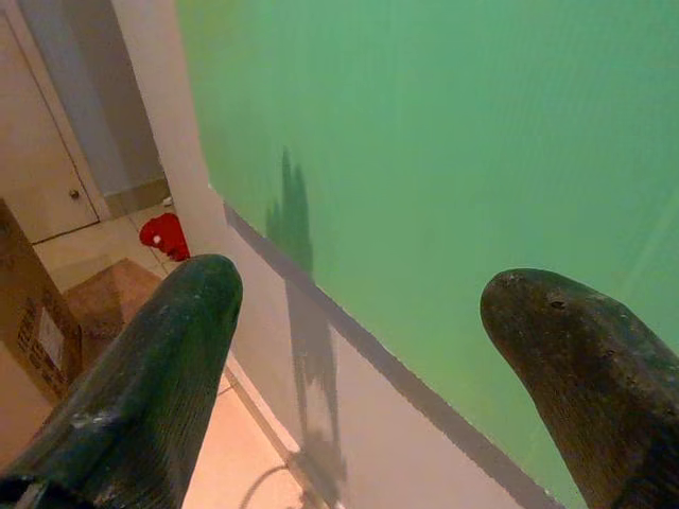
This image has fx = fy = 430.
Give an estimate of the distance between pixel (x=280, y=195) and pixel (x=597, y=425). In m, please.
Around 0.312 m.
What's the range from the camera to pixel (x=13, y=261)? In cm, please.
Pixel (x=13, y=261) sits about 79.4 cm away.
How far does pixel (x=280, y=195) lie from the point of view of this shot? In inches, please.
Roughly 14.0 in.
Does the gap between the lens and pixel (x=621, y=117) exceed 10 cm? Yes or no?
yes
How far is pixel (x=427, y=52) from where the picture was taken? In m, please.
About 0.185 m from the camera.
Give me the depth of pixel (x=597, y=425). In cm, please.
Maybe 6.6 cm.
